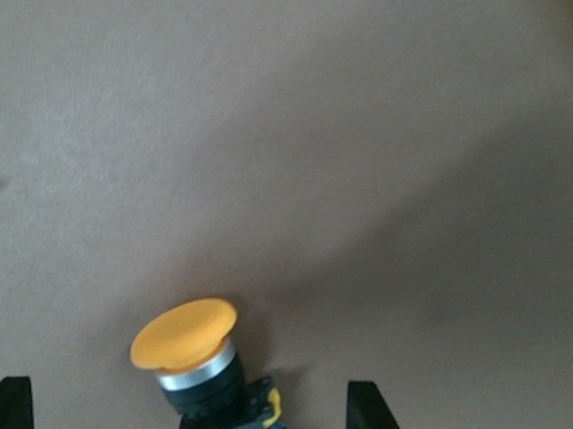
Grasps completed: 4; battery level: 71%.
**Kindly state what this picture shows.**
The picture shows a push-button-like device with a yellow-orange cap lying on a plain surface, with dark gripper fingertips at the lower edge.

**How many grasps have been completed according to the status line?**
According to the status line, 4 grasps have been completed.

**The spot at pixel 37,112 to the yellow button at 201,385, how far? Round it. Say it as you would aloud.**
twelve centimetres

**camera to the spot at pixel 308,234 distance pls
Round it. Say it as you would aloud.**
twenty-one centimetres

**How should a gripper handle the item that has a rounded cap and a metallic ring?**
It should hold the item gently around its dark body and avoid pressing on the cap.

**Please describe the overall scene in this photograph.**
A device with a yellow-orange mushroom-shaped cap, a silver ring and a dark body lies on a plain greyish-brown surface near the bottom of the view. Two dark gripper fingertips are visible at the lower edge, and a soft shadow spreads across the right side. The rest of the surface is largely empty.

